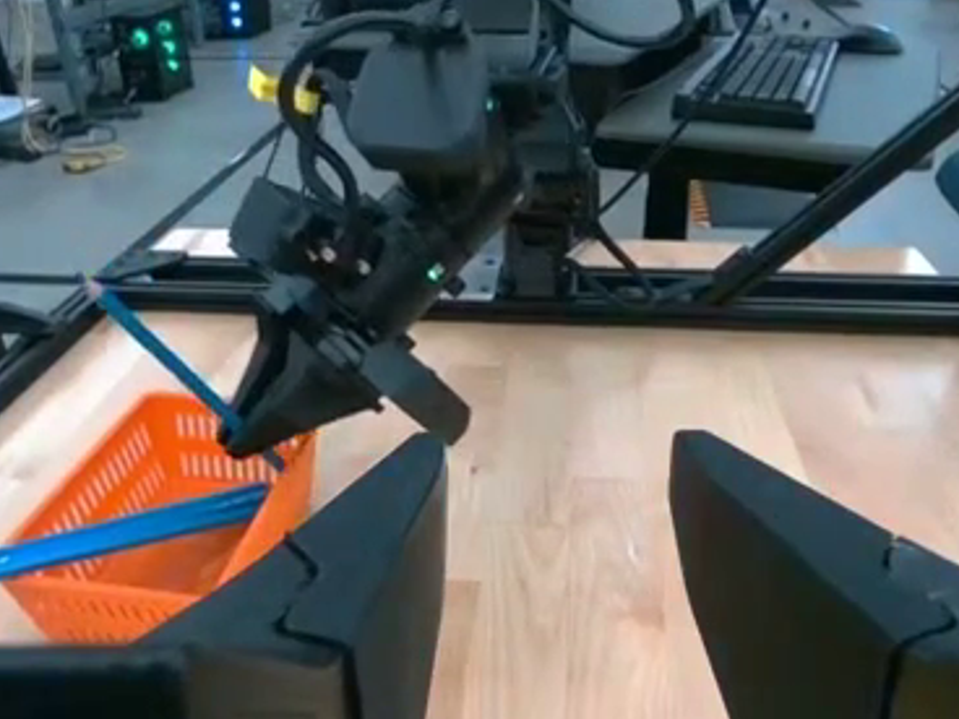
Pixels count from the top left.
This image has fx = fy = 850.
<question>How far should the hand move laterally to line up with the orange basket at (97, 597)? Give it in cm. A rough figure will do.</question>
<answer>18 centimetres to the left</answer>
<question>How far does the hand have to reach forward to get level with the orange basket? Give it in cm. A rough figure will do.</question>
<answer>21 centimetres</answer>
<question>For the orange basket, give the up-or-down offset from the gripper's boresight in the wrist image. Give it in cm. A rough figure will do.</question>
<answer>18 centimetres down</answer>
